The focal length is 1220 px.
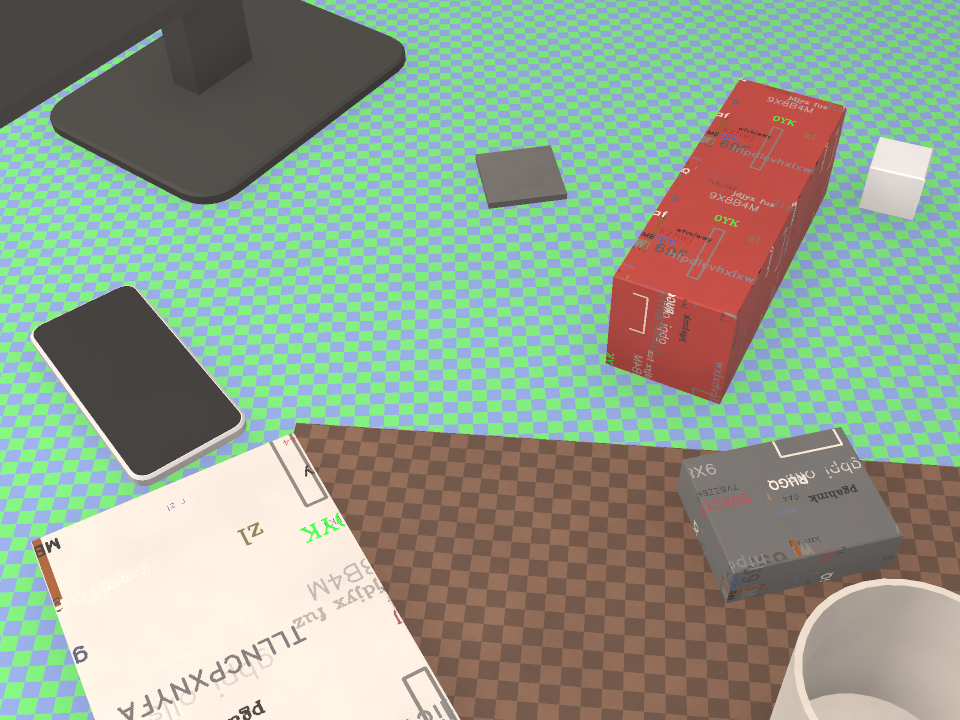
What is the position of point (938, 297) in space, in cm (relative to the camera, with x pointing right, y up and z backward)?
(27.4, 3.7, -72.7)

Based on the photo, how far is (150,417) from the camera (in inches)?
26.08

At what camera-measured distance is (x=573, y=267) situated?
75.0cm

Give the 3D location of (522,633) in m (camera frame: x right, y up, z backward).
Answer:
(0.020, -0.130, -0.577)

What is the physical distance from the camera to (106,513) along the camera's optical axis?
0.611 m

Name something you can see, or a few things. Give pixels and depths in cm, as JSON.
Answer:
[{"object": "box", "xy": [723, 240], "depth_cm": 66.1}, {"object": "tile", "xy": [520, 177], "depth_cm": 80.2}]

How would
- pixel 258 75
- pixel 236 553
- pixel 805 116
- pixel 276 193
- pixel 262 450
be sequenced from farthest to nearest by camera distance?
1. pixel 258 75
2. pixel 276 193
3. pixel 805 116
4. pixel 262 450
5. pixel 236 553

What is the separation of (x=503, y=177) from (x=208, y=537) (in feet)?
1.071

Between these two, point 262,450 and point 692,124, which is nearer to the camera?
point 262,450

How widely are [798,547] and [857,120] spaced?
0.389 meters

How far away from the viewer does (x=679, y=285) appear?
637 millimetres

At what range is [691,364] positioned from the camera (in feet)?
2.168

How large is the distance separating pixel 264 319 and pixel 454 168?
0.179 meters

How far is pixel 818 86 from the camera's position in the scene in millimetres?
874

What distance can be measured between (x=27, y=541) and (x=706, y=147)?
43.4 centimetres

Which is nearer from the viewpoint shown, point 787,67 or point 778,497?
point 778,497

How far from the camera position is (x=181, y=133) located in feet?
2.729

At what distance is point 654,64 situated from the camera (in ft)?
2.938
